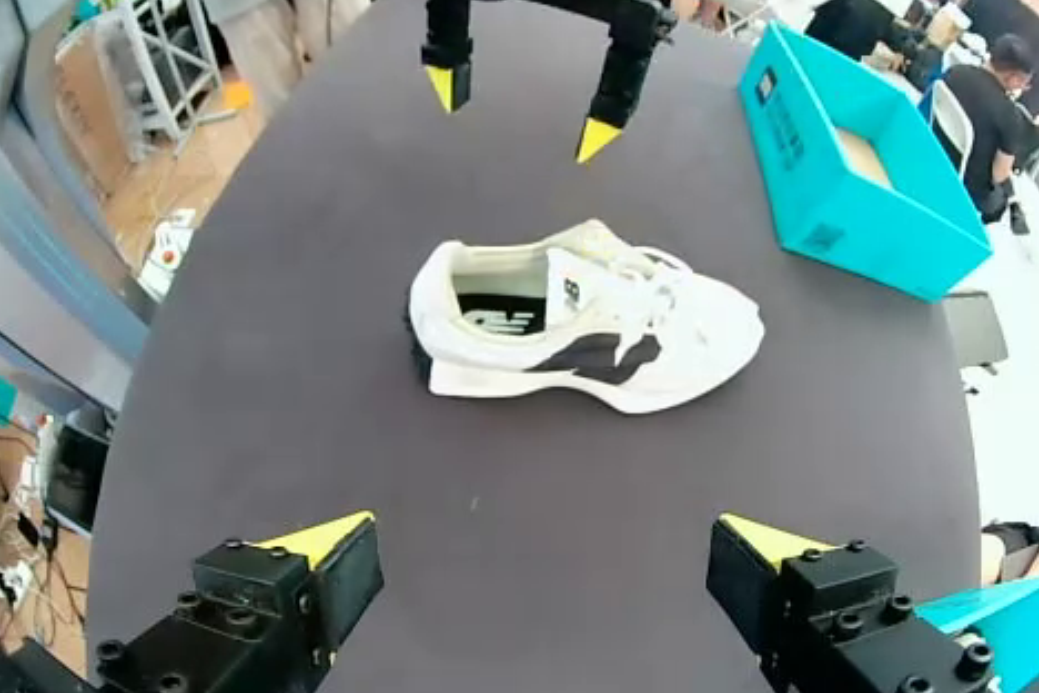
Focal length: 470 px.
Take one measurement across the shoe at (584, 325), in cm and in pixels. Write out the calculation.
True span: about 12.5 cm
Edge pixels: (579, 390), (594, 222)
Apparent span = sqrt((594 - 579)^2 + (390 - 222)^2) = 169 px
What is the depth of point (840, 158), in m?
0.374
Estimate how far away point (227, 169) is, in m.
1.336
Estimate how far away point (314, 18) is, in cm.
78.2
